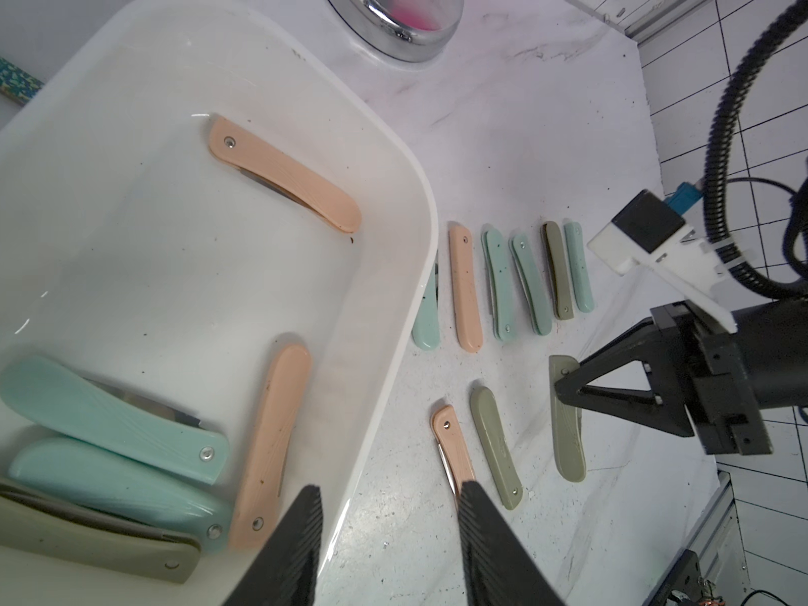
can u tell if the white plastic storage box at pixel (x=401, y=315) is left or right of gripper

Going by the photo, right.

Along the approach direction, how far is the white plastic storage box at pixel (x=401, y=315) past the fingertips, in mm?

Around 101 millimetres forward.

